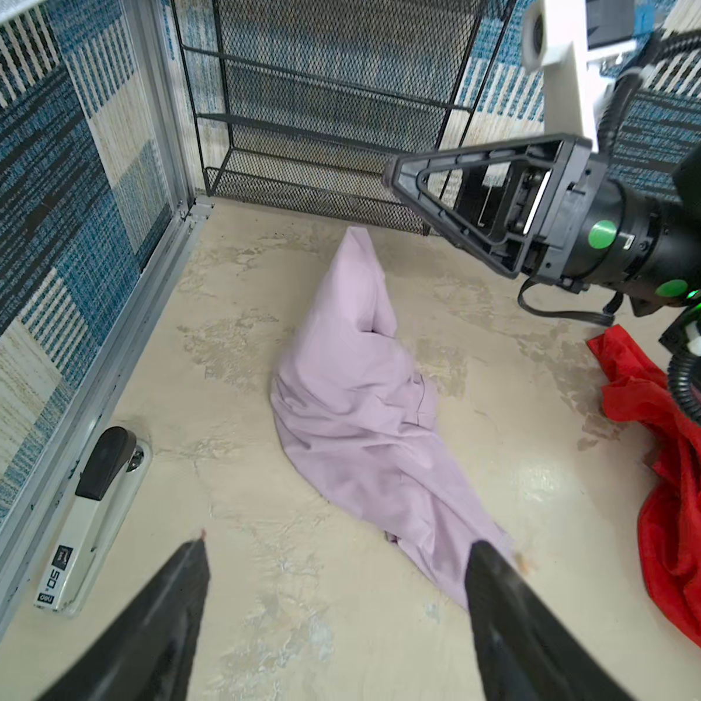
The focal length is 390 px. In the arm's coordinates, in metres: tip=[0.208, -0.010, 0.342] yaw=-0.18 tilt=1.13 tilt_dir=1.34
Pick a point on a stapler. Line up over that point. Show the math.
Stapler: at (93, 516)
Going straight down, the gripper lands at: (292, 642)
Gap right in the image ≈ -0.182 m
Gap up in the image ≈ 0.086 m
Image right, in the arm's axes = (cos(yaw), sin(yaw)) = (cos(-0.18), sin(-0.18)) = (0.984, -0.179)
Image up, in the arm's axes = (-sin(yaw), cos(yaw)) = (0.179, 0.984)
Move = gap right × image right + gap up × image up = -0.182 × (0.984, -0.179) + 0.086 × (0.179, 0.984) = (-0.164, 0.117) m
Target = tip + move = (0.208, -0.010) + (-0.164, 0.117) = (0.044, 0.107) m
Length of the move = √((-0.164)² + 0.117²) = 0.201 m
Lined up to begin with (within 0.02 m)? 0.201 ≥ 0.02, so no
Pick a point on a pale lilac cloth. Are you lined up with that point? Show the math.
Pale lilac cloth: at (366, 401)
Going straight down, the gripper lands at: (292, 642)
Gap right in the image ≈ 0.076 m
Gap up in the image ≈ 0.222 m
Image right, in the arm's axes = (cos(yaw), sin(yaw)) = (cos(-0.18), sin(-0.18)) = (0.984, -0.179)
Image up, in the arm's axes = (-sin(yaw), cos(yaw)) = (0.179, 0.984)
Move = gap right × image right + gap up × image up = 0.076 × (0.984, -0.179) + 0.222 × (0.179, 0.984) = (0.115, 0.205) m
Target = tip + move = (0.208, -0.010) + (0.115, 0.205) = (0.323, 0.195) m
Length of the move = √(0.115² + 0.205²) = 0.235 m
Lined up (within 0.02 m)? 0.235 ≥ 0.02, so no
